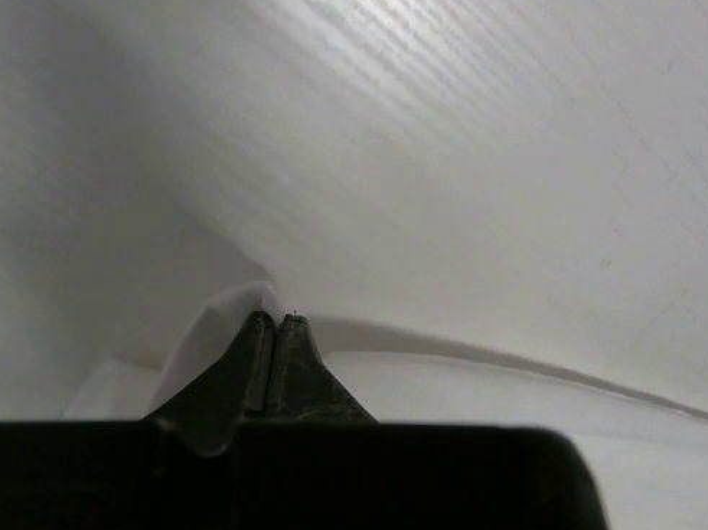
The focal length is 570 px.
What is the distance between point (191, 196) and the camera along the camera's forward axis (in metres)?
0.14

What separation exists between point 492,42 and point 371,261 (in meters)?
0.07

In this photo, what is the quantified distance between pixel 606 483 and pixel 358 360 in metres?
0.13

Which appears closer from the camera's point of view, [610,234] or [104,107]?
[104,107]

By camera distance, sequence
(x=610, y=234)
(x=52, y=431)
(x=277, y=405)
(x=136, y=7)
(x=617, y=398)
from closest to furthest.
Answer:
(x=52, y=431), (x=277, y=405), (x=136, y=7), (x=610, y=234), (x=617, y=398)

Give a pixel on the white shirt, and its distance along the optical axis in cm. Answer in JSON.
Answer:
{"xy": [208, 337], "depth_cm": 16.0}

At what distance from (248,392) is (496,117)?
0.10 m

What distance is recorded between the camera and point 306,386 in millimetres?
93

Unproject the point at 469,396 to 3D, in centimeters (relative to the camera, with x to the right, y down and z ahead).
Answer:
(3.9, 4.6, 20.0)

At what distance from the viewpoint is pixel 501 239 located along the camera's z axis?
0.562ft

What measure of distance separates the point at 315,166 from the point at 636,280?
115 millimetres

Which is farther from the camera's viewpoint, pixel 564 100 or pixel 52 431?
pixel 564 100

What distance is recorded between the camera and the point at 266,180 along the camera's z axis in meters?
0.14

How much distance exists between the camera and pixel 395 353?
0.18 metres

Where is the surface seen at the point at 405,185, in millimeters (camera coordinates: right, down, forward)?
(14, -22, 155)

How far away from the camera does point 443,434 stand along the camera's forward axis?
35mm

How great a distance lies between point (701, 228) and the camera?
0.19 metres

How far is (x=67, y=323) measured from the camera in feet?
0.49
